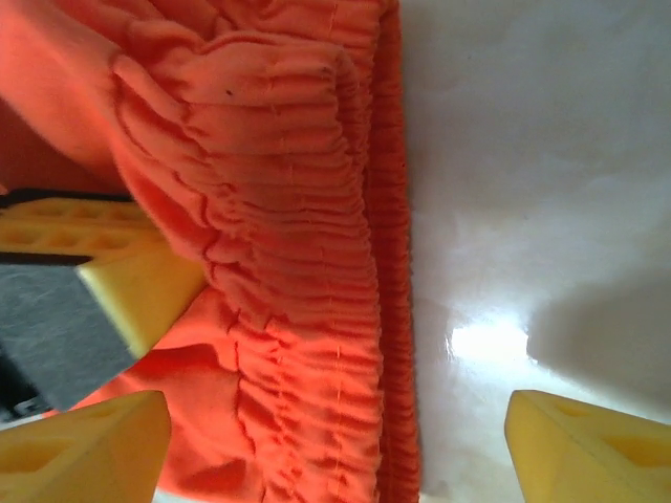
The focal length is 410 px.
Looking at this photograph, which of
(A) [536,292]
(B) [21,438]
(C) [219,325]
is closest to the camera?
(B) [21,438]

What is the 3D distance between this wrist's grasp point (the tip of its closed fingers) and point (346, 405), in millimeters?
12

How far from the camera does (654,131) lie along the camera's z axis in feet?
0.248

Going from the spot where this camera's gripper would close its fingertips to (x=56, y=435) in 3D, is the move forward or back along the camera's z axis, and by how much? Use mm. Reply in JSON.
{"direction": "back", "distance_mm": 23}

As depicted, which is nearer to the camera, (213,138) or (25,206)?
(213,138)

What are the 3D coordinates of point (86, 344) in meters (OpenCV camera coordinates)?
(-0.070, 0.025, 0.114)

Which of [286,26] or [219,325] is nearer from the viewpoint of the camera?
[286,26]

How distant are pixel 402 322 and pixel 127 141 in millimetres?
79

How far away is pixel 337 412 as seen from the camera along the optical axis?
106mm

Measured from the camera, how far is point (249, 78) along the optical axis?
79 mm

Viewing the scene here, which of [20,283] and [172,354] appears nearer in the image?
[20,283]

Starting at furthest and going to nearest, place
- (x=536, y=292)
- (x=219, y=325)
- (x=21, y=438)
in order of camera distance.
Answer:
1. (x=219, y=325)
2. (x=536, y=292)
3. (x=21, y=438)

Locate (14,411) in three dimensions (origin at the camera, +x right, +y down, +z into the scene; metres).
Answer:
(-0.098, 0.048, 0.125)

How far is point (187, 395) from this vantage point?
0.128 m

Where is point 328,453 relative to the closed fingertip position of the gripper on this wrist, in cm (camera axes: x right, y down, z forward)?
(-0.2, 1.7, 1.5)

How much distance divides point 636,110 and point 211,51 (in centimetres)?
8.2

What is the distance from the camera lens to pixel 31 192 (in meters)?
0.135

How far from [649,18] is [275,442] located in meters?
0.125

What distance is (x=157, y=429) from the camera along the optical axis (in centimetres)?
8.8

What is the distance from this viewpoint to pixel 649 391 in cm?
9.0

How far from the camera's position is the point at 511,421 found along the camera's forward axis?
0.093m

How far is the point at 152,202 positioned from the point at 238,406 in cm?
6.2

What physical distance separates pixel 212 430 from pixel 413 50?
0.119m

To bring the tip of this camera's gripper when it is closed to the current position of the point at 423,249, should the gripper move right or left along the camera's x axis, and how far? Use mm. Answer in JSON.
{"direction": "right", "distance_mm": 22}

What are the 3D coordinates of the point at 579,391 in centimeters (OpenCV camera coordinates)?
(5.9, 3.3, 9.8)

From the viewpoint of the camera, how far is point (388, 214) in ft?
0.336

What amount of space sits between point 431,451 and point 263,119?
109 millimetres
